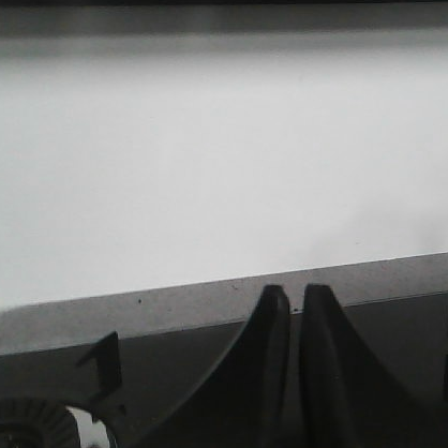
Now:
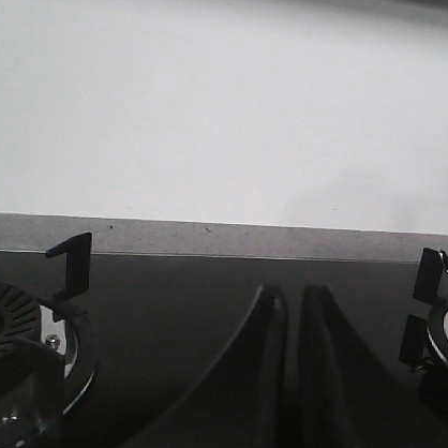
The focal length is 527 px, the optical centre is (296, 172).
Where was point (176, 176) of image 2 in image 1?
[195, 239]
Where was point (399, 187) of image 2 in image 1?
[419, 210]
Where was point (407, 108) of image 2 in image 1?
[414, 132]
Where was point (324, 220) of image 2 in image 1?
[348, 255]
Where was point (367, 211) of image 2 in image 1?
[390, 240]
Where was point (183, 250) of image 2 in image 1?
[212, 316]
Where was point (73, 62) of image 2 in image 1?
[77, 150]
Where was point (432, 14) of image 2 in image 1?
[423, 36]
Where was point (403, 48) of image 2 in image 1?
[400, 75]
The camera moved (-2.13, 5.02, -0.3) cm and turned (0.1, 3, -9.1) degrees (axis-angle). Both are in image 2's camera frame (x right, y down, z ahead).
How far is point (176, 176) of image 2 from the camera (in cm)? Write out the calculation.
In image 1: (195, 239)
Lens distortion: small
Corrected for the turn = (195, 239) rotated by (-0.1, -3, 9.1) degrees = (157, 222)
Parallax in y = 222 − 176 = 46 px
Pixels from centre = 222 − 172 = 50 px
Depth = (focal length × move down − pixels from centre × move ahead) / parallax = (527 × 5.02 − 50 × (-0.3)) / 46 = (2645.54 − (-15)) / 46 = 2660.54 / 46 = 57.8 cm
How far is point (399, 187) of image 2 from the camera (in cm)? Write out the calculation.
In image 1: (419, 210)
Lens distortion: small
Corrected for the turn = (419, 210) rotated by (-0.1, -3, 9.1) degrees = (383, 227)
Parallax in y = 227 − 187 = 40 px
Pixels from centre = 227 − 172 = 55 px
Depth = (focal length × move down − pixels from centre × move ahead) / parallax = (527 × 5.02 − 55 × (-0.3)) / 40 = (2645.54 − (-16.5)) / 40 = 2662.04 / 40 = 66.6 cm
